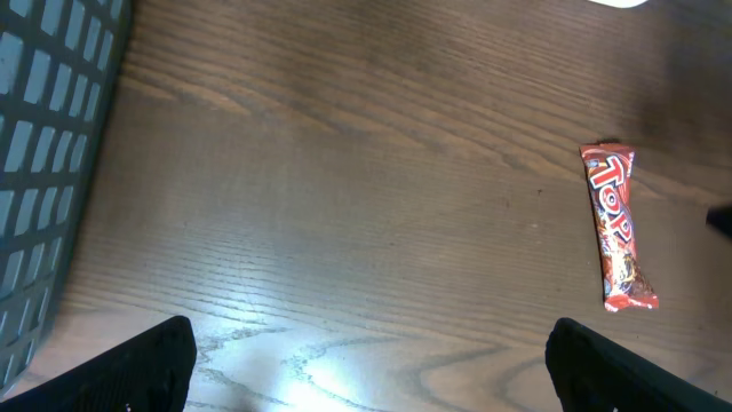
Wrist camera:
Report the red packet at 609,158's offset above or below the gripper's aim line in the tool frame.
0.051 m down.
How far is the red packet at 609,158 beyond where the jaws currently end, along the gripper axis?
Approx. 0.297 m.
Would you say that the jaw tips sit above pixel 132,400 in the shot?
Yes.
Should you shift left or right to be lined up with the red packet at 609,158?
Right.
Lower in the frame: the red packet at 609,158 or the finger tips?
The finger tips.
